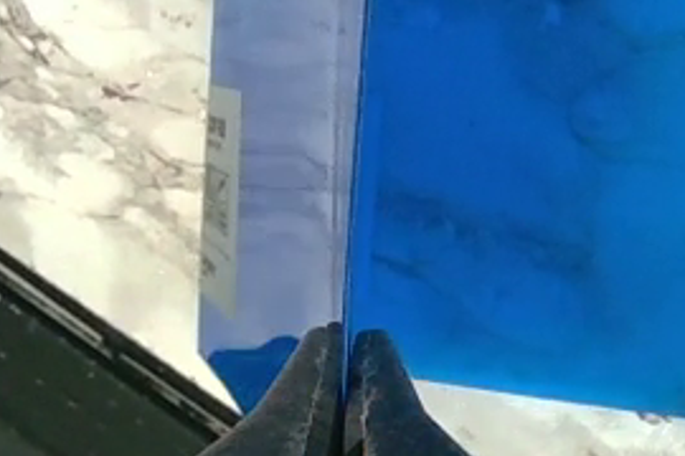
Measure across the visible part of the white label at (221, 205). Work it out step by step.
Real span: about 7.6 cm
Opposite edges: (216, 304), (228, 89)
Apparent span = sqrt((228 - 216)^2 + (304 - 89)^2) = 215 px
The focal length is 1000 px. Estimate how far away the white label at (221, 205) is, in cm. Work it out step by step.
Distance from the camera = focal length * real span / apparent span = 1000 * 7.6 / 215 = 35.3 cm
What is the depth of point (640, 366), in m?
0.323
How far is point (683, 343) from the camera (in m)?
0.319
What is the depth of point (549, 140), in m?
0.321
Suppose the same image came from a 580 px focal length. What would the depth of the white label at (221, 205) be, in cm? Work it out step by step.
Distance from the camera = focal length * real span / apparent span = 580 * 7.6 / 215 = 20.5 cm
